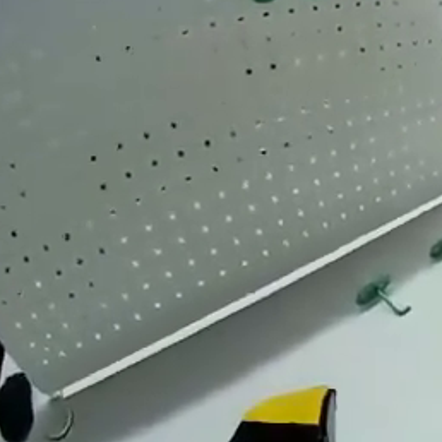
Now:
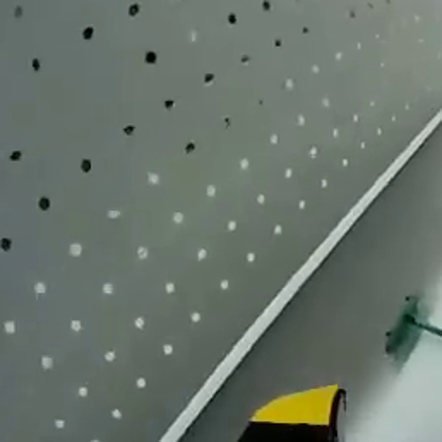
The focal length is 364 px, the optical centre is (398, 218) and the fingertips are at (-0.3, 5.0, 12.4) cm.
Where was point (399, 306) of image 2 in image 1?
[376, 285]
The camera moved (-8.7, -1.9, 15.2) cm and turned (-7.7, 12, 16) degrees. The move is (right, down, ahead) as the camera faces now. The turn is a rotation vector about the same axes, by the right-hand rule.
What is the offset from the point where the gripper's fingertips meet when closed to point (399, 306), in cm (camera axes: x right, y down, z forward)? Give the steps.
In image 1: (376, 285)
Lens distortion: small
Without the rotation = (376, 285) rotated by (7.7, -12, -16) degrees = (312, 251)
Shift in x = 312 - 399 = -87 px
Pixels from centre = 312 - 398 = -86 px
Depth = (focal length * move right - pixels from centre * move ahead) / shift = (364 * (-8.7) - (-86) * 15.2) / (-87) = (-3166.8 - (-1307.2)) / (-87) = -1859.6 / (-87) = 21.4 cm
Right of the camera = (x - centre x) * depth / focal length = (399 - 398) * 21.4 / 364 = 0.1 cm
Down from the camera = (y - centre y) * depth / focal length = (306 - 218) * 21.4 / 364 = 5.2 cm
Offset = (right, down, depth) - fingertips = (0.1, 5.2, 21.4) - (-0.3, 5.0, 12.4) = (0.4, 0.2, 9.0) cm
Would closing now pinch that exact spot? no
